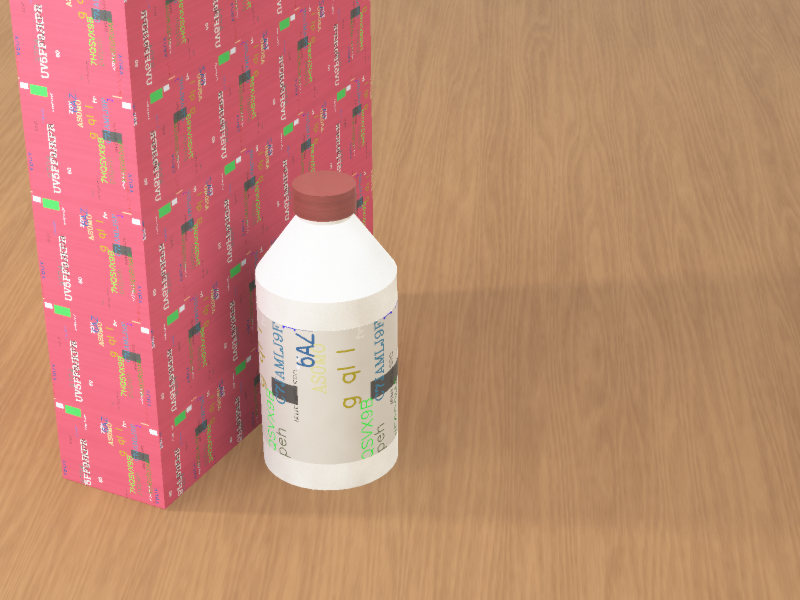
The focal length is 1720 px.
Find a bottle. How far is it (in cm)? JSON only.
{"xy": [328, 342], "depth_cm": 80.1}
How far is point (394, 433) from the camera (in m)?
0.851
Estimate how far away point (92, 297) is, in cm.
78.7
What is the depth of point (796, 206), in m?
1.134
